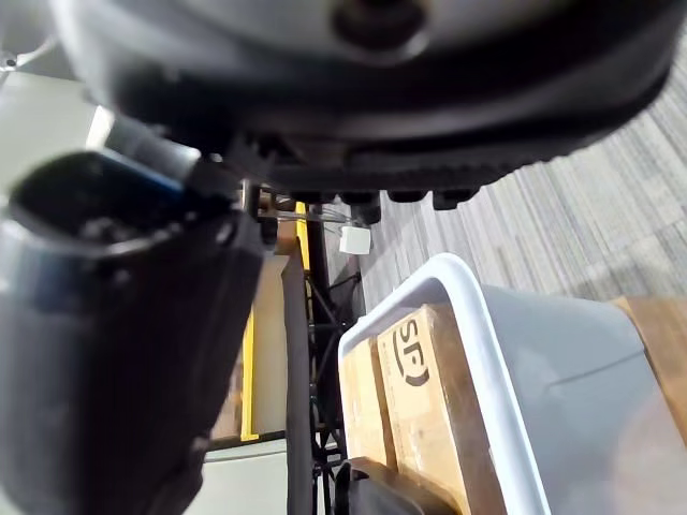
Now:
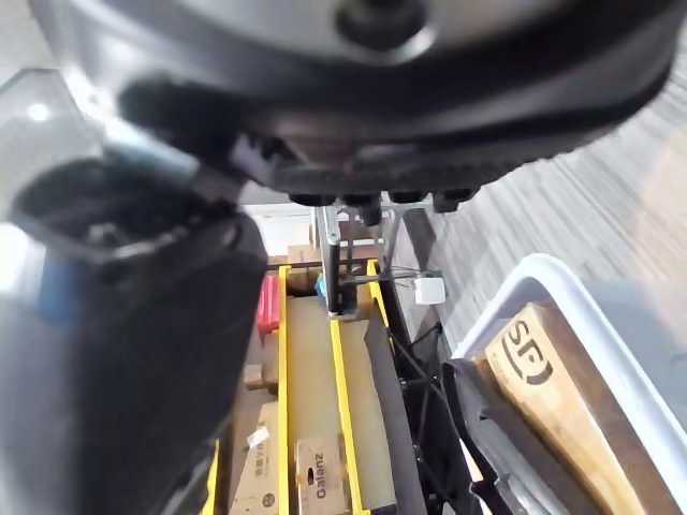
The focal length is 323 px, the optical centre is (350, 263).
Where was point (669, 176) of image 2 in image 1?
[593, 184]
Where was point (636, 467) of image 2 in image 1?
[480, 485]
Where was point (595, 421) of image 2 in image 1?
[454, 435]
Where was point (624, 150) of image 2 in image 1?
hidden
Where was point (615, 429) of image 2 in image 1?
[471, 446]
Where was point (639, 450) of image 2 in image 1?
[487, 469]
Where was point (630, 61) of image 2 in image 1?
on the gripper
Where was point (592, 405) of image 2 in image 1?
[456, 419]
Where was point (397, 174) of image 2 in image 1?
on the gripper
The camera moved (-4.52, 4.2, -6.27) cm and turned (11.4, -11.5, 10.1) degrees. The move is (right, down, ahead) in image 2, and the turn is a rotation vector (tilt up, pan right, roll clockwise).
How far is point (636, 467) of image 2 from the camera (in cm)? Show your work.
Match in image 1: (480, 485)
Lens distortion: small
Without the rotation = (480, 485) rotated by (-11.4, 11.5, -10.1) degrees = (658, 595)
Disparity in y = 595 - 467 = 128 px
Pixels from centre = 595 - 263 = 332 px
Depth = (focal length · move down - pixels from centre · move ahead) / disparity = (323 · 4.2 - 332 · (-6.27)) / 128 = (1356.6 - (-2081.64)) / 128 = 3438.24 / 128 = 26.9 cm
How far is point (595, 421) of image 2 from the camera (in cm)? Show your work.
Match in image 1: (454, 435)
Lens distortion: small
Without the rotation = (454, 435) rotated by (-11.4, 11.5, -10.1) degrees = (598, 521)
Disparity in y = 521 - 421 = 100 px
Pixels from centre = 521 - 263 = 258 px
Depth = (focal length · move down - pixels from centre · move ahead) / disparity = (323 · 4.2 - 258 · (-6.27)) / 100 = (1356.6 - (-1617.66)) / 100 = 2974.26 / 100 = 29.7 cm
